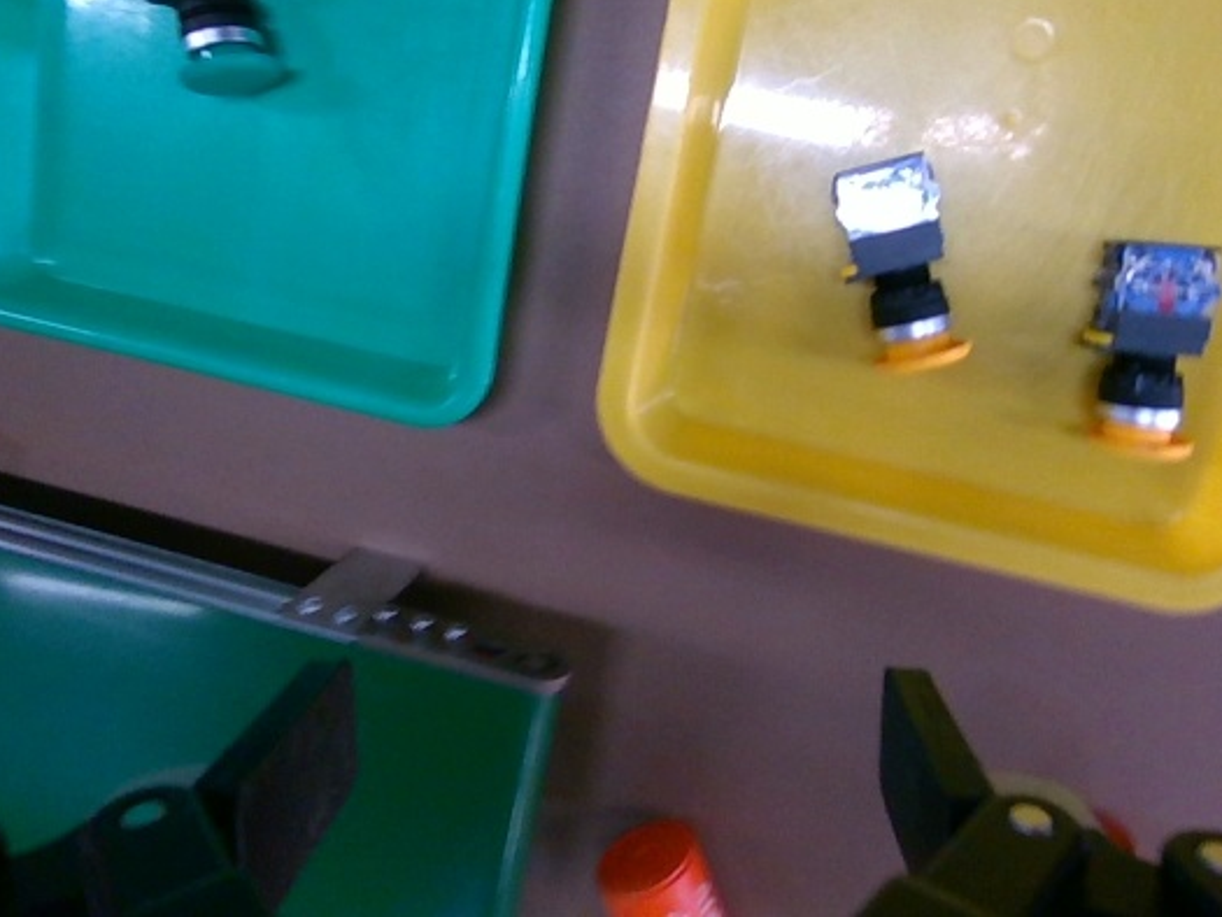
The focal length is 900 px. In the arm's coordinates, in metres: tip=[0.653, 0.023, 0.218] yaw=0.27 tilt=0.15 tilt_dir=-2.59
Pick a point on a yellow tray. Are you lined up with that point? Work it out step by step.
Yellow tray: pixel (1137, 15)
Where the gripper would land: (727, 424)
Error right in the image: about 0.152 m
Error up in the image: about 0.157 m
Image right, in the arm's axes = (cos(yaw), sin(yaw)) = (cos(0.27), sin(0.27)) = (0.964, 0.267)
Image up, in the arm's axes = (-sin(yaw), cos(yaw)) = (-0.267, 0.964)
Move = error right * image right + error up * image up = 0.152 * (0.964, 0.267) + 0.157 * (-0.267, 0.964) = (0.105, 0.192) m
Goal = tip + move = (0.653, 0.023) + (0.105, 0.192) = (0.758, 0.215) m
Length of the move = sqrt(0.105^2 + 0.192^2) = 0.219 m
Lined up (within 0.02 m)? 0.219 >= 0.02, so no
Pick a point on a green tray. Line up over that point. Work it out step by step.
Green tray: pixel (303, 240)
Where the gripper would land: (727, 424)
Error right in the image: about -0.184 m
Error up in the image: about 0.078 m
Image right, in the arm's axes = (cos(yaw), sin(yaw)) = (cos(0.27), sin(0.27)) = (0.964, 0.267)
Image up, in the arm's axes = (-sin(yaw), cos(yaw)) = (-0.267, 0.964)
Move = error right * image right + error up * image up = -0.184 * (0.964, 0.267) + 0.078 * (-0.267, 0.964) = (-0.198, 0.026) m
Goal = tip + move = (0.653, 0.023) + (-0.198, 0.026) = (0.455, 0.049) m
Length of the move = sqrt((-0.198)^2 + 0.026^2) = 0.200 m
Already lined up (within 0.02 m)? 0.200 >= 0.02, so no
